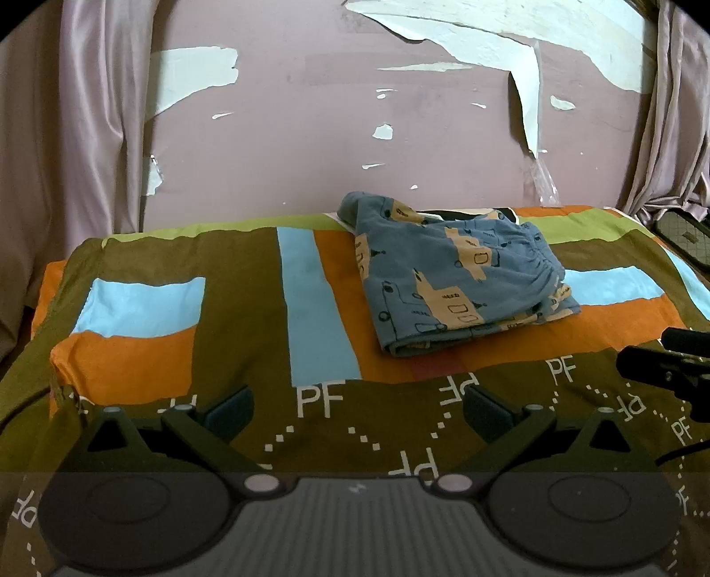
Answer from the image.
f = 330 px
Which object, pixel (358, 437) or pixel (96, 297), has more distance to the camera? pixel (96, 297)
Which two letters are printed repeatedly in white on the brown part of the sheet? The letters PF
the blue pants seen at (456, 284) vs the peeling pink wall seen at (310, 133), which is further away the peeling pink wall
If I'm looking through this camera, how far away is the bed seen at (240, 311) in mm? around 262 millimetres
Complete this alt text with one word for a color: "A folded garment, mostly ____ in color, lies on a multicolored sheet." Blue
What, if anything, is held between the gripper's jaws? The gripper's jaws are not holding anything.
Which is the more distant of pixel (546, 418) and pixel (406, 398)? pixel (406, 398)
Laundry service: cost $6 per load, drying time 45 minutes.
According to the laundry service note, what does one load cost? One load costs $6.
